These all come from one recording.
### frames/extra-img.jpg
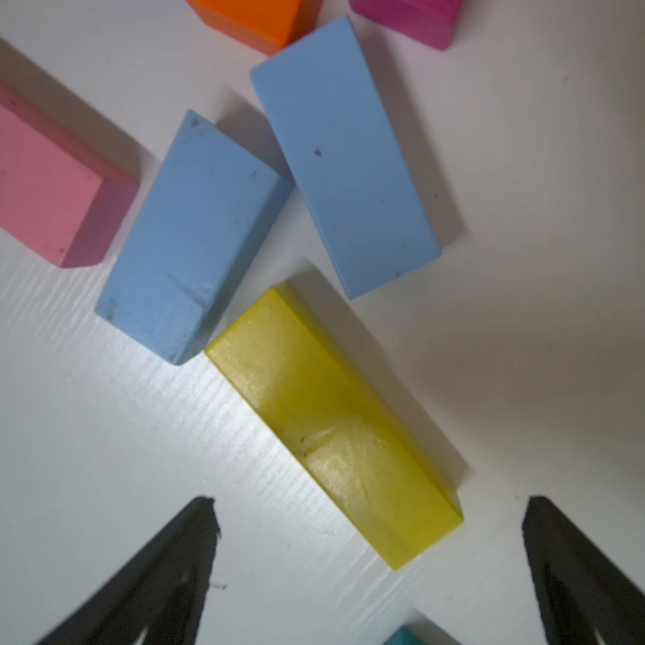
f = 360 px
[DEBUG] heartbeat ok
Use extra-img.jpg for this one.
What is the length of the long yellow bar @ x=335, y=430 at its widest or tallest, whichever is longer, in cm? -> 9.0
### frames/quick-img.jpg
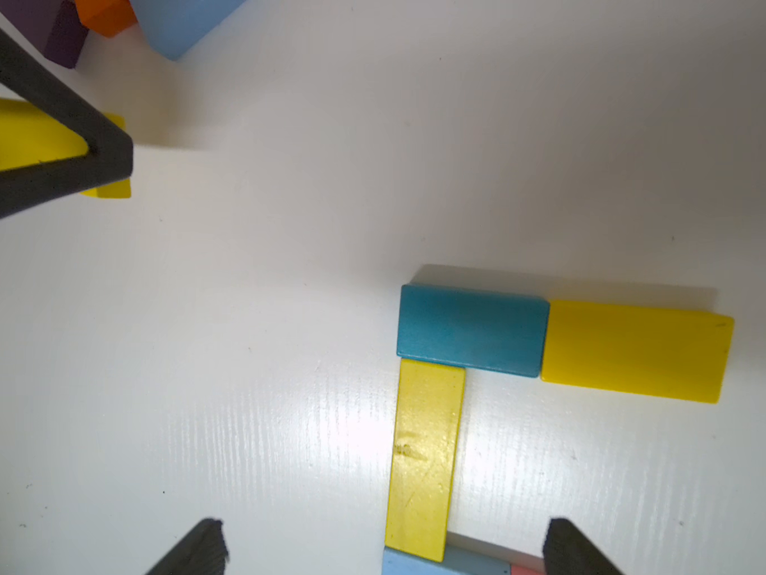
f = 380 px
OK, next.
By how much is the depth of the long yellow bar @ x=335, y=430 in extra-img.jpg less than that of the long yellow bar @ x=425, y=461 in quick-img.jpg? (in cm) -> 6.1
